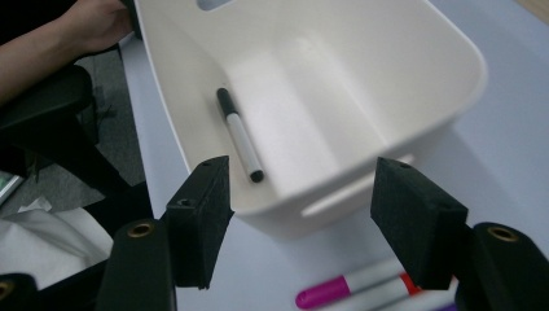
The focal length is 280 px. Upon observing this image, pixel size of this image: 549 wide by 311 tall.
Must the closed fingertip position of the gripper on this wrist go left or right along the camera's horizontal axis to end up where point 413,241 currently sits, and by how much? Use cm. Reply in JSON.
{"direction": "right", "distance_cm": 3.0}

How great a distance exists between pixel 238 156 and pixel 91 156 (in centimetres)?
36.1

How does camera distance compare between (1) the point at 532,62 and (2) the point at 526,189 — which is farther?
(1) the point at 532,62

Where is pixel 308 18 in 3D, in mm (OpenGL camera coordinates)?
(43, 170, -349)

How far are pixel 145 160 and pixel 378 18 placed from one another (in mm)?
301

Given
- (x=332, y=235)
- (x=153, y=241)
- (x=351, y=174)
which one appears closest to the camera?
(x=153, y=241)

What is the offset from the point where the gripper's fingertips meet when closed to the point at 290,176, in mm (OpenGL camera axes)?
(8, -16, -186)

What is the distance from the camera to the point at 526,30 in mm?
326

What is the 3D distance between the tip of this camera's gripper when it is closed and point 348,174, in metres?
0.048

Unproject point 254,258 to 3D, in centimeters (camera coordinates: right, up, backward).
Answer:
(-2.0, -10.2, -27.7)

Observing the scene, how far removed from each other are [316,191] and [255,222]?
4.4 cm

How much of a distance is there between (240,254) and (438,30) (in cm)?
25.1

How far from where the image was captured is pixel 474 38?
334 millimetres

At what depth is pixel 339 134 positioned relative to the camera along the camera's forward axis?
30.8 centimetres

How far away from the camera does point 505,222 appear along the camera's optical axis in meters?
0.249

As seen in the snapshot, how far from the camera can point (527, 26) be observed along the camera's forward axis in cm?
32.8

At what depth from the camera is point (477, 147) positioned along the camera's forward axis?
0.924 feet

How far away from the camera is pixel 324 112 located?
1.053 feet

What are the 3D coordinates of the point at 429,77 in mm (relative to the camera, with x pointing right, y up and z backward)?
(118, 60, -213)

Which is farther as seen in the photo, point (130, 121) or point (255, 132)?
point (130, 121)

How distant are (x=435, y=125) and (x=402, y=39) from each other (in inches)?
4.50

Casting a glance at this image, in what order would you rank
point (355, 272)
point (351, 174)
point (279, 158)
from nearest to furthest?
point (351, 174), point (355, 272), point (279, 158)

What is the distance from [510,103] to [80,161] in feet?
2.092

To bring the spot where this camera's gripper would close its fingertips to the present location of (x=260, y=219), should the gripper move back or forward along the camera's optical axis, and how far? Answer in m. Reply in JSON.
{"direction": "forward", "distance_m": 0.054}

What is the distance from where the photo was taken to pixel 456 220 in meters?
0.068

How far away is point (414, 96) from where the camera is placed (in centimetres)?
24.0

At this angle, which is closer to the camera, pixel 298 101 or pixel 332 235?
pixel 332 235
